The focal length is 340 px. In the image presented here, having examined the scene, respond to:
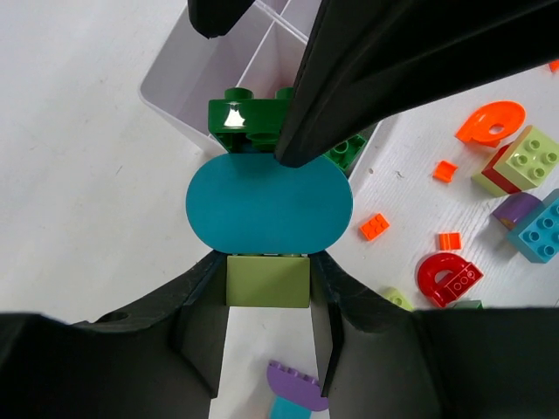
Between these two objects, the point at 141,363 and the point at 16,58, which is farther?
the point at 16,58

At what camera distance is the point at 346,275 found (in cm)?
10.5

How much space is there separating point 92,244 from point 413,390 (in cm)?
36.3

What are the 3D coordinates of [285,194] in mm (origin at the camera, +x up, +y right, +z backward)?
(7, 1, -126)

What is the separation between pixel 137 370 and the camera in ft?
0.183

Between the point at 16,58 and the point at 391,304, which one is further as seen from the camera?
the point at 16,58

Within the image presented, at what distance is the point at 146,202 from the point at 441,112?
1.007ft

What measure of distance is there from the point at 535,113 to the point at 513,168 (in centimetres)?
10.6

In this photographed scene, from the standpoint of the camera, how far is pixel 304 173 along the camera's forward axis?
0.125m

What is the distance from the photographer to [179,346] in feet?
0.244

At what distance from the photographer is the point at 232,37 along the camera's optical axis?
0.274 m

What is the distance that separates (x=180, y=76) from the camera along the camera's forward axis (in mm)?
244

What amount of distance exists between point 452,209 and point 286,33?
0.721 ft

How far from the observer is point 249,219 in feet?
0.422

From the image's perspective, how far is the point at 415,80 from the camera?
7.9 cm

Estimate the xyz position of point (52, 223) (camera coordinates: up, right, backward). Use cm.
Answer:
(-0.9, -23.3, -34.4)

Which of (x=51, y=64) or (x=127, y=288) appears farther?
(x=51, y=64)
